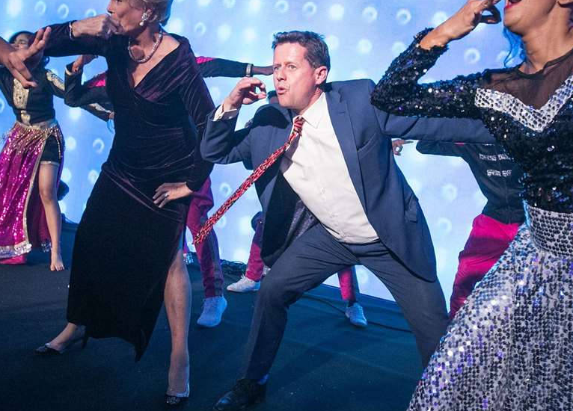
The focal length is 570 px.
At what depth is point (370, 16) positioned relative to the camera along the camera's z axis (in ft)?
17.1

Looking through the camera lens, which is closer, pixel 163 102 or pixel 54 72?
pixel 163 102

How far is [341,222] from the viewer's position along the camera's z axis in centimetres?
252

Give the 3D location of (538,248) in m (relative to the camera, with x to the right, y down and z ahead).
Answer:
(0.69, 0.11, 1.60)

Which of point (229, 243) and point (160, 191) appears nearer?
point (160, 191)

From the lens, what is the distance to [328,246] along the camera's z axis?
103 inches

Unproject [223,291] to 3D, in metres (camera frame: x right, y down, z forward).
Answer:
(-0.51, 0.67, 4.51)

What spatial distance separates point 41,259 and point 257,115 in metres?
3.57

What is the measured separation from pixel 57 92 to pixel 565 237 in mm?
4606

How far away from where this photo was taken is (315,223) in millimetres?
2740

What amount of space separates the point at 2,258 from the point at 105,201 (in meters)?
2.90

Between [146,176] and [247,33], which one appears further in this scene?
[247,33]

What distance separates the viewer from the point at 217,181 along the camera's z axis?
5.84 m

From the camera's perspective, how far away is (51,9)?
6.50 metres

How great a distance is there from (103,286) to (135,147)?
67 cm

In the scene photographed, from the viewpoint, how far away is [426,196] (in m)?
5.09

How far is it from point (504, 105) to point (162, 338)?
255 centimetres

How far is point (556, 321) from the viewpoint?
1.50m

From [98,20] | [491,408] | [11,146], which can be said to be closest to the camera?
[491,408]

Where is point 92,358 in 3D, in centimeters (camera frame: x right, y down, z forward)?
(-103, 80, 301)

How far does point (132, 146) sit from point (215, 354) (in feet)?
4.52

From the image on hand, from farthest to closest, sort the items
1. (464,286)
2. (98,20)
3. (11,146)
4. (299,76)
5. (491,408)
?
(11,146)
(464,286)
(299,76)
(98,20)
(491,408)

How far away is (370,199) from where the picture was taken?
2.40 m
